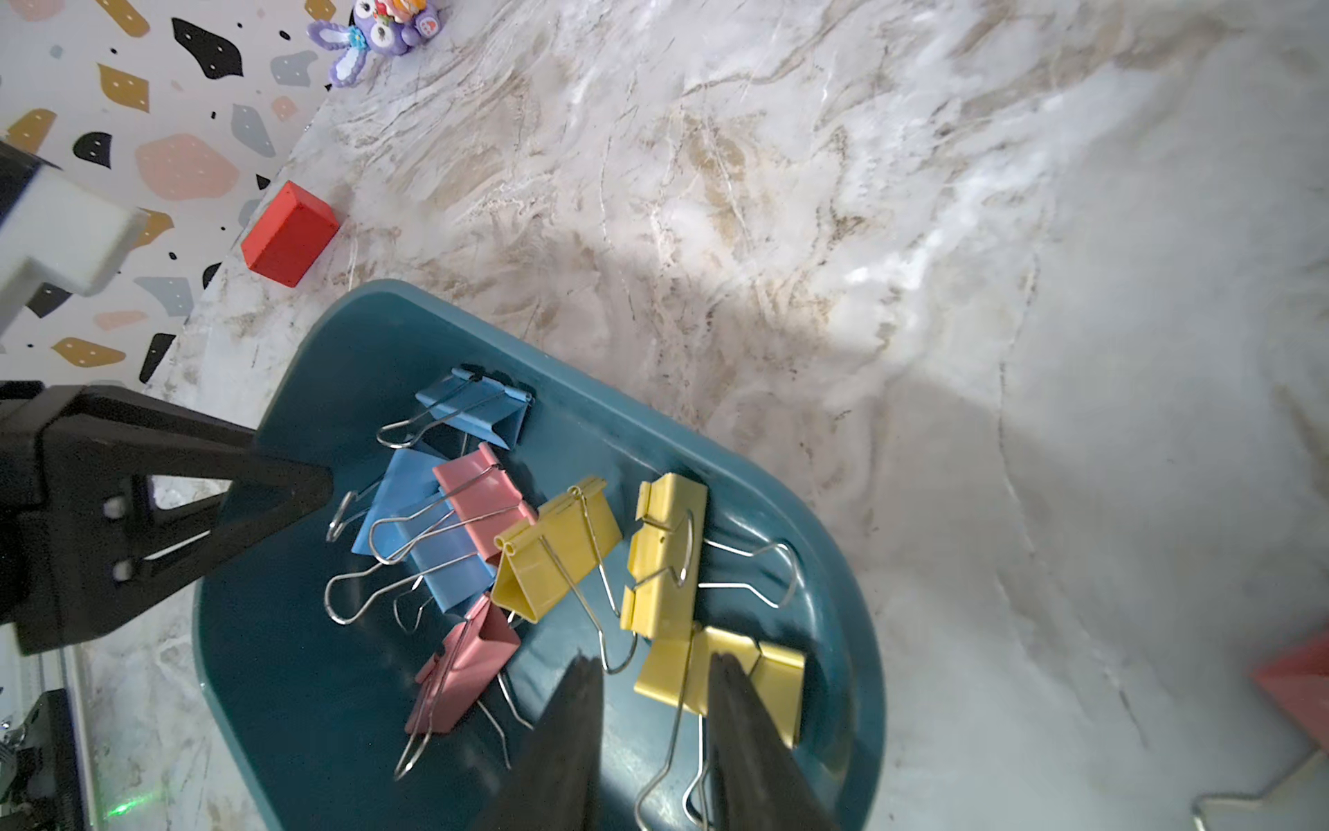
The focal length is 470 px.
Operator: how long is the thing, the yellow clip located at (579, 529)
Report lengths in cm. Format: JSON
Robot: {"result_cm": 5.2}
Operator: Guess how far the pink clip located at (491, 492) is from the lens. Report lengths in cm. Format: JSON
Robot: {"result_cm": 20.6}
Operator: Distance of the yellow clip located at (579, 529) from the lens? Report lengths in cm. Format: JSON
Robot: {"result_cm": 16.9}
